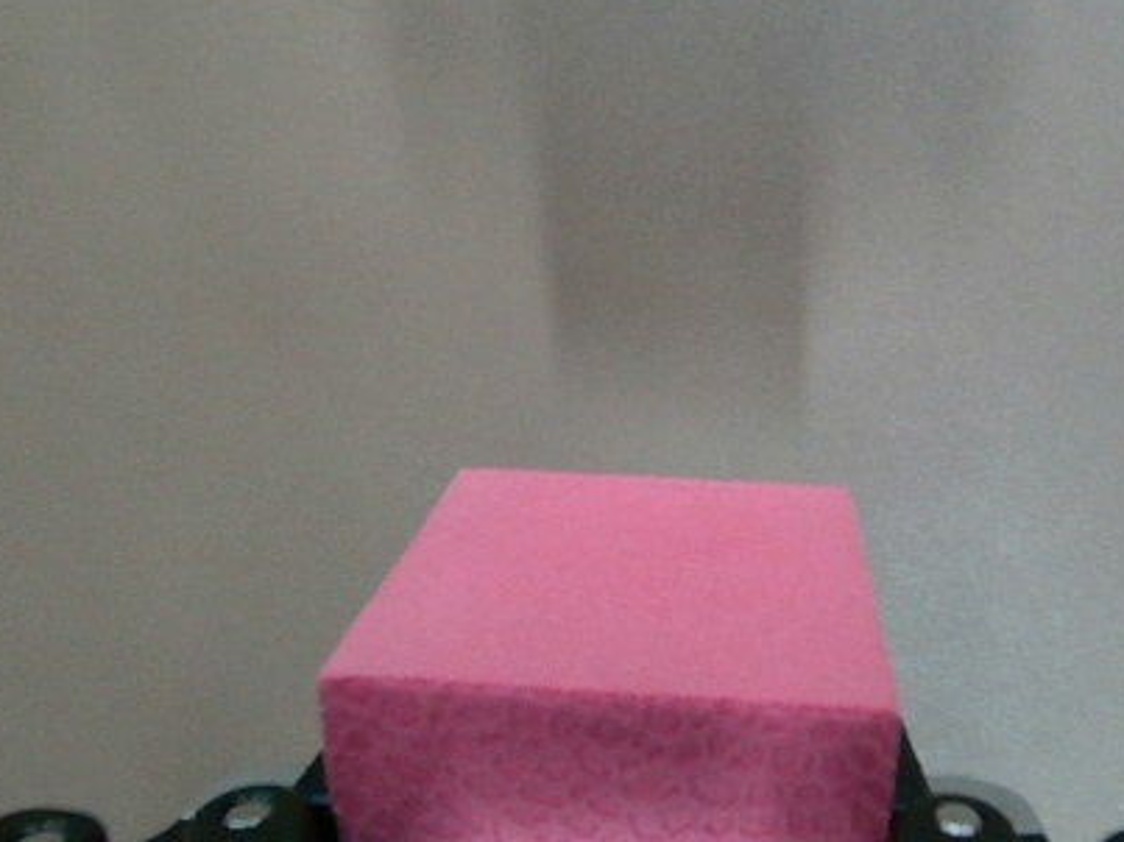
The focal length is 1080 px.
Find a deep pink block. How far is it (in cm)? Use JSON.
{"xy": [612, 706], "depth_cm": 11.0}
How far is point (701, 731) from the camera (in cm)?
11.0
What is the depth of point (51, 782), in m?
0.324
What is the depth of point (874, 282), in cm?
26.1
